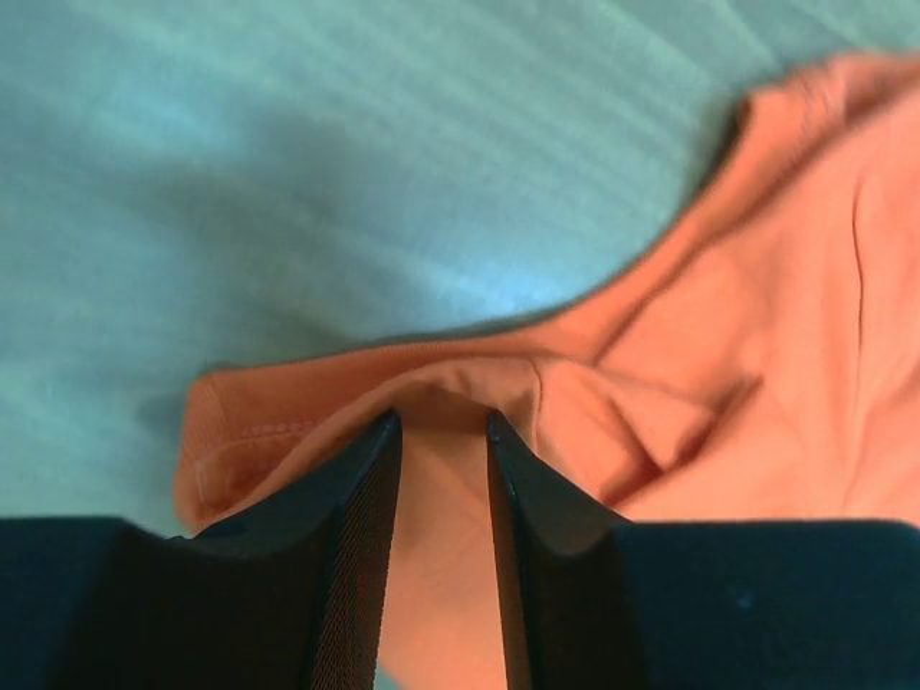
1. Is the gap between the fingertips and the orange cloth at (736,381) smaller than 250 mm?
Yes
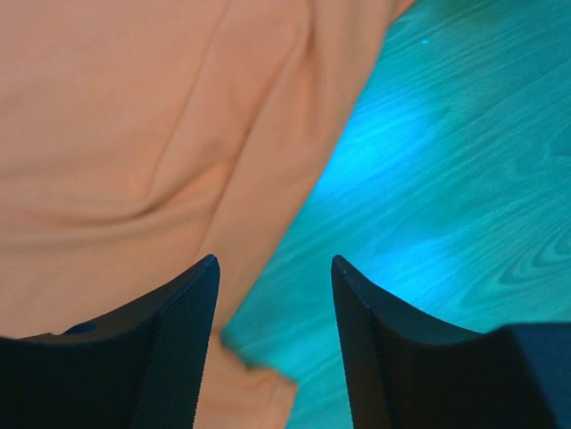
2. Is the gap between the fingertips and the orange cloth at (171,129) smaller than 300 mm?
Yes
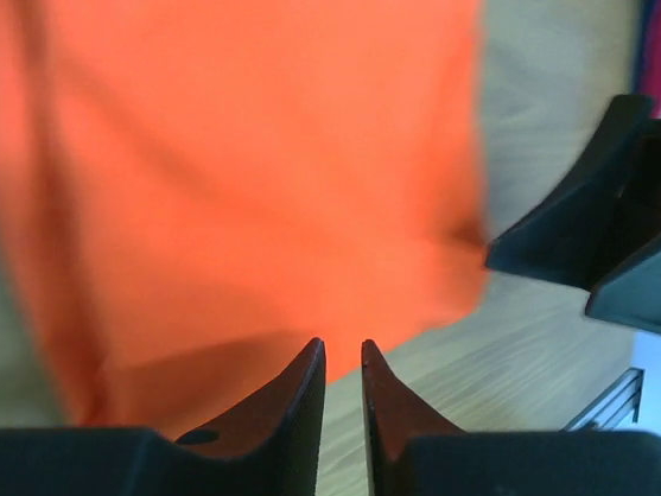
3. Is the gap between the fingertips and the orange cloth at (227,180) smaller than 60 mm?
No
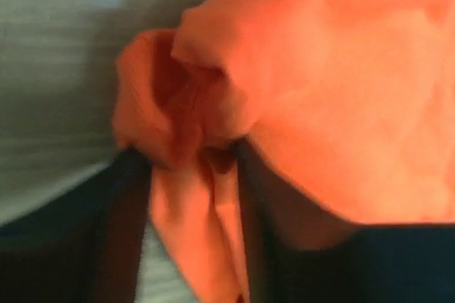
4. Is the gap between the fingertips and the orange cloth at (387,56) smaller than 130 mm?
Yes
